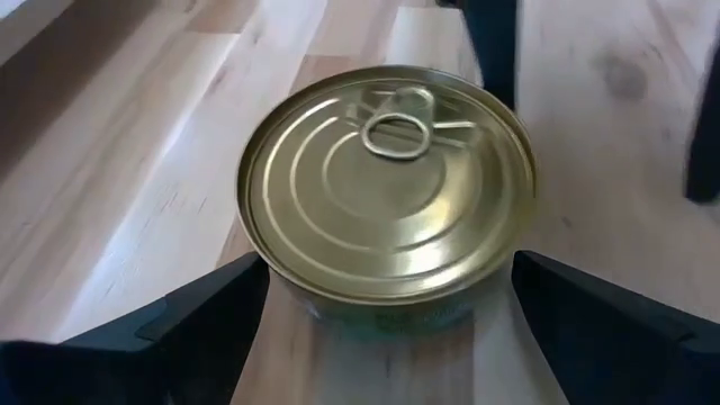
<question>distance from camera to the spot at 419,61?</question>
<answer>roughly 18.1 centimetres</answer>
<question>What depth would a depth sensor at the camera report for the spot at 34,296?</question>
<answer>roughly 12.7 centimetres</answer>
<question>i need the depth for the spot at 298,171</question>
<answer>roughly 10.1 centimetres</answer>
